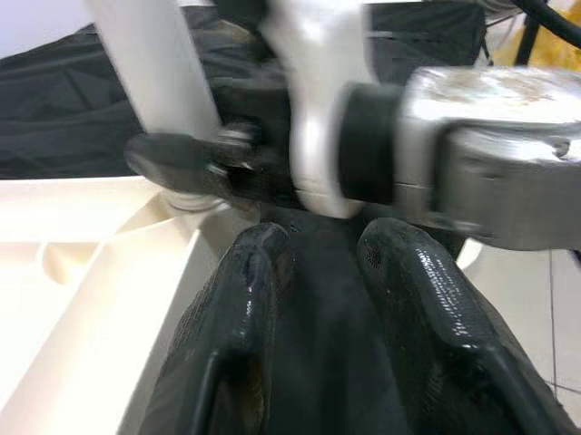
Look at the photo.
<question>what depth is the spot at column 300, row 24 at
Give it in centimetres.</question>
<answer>It's roughly 10.3 centimetres from the lens.</answer>
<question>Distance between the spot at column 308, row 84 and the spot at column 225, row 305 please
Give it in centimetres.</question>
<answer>I get 7.5 centimetres.</answer>
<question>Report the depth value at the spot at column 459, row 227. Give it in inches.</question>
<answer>It's roughly 4.3 inches from the lens.</answer>
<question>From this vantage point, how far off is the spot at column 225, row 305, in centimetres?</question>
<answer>Estimated at 6.2 centimetres.</answer>
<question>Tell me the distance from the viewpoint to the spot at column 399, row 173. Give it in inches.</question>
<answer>Maybe 4.4 inches.</answer>
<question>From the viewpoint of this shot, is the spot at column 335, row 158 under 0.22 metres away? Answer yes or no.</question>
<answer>yes</answer>
